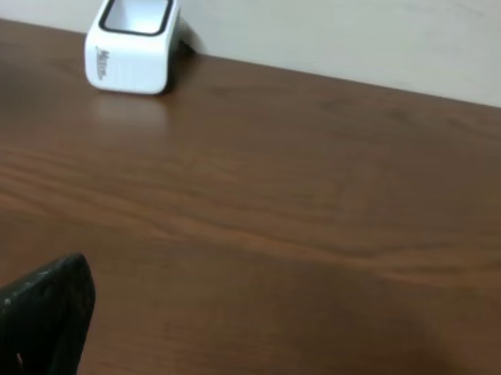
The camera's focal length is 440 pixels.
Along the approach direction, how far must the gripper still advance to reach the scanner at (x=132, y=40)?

38.1cm.

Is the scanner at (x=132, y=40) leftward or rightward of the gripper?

Left.

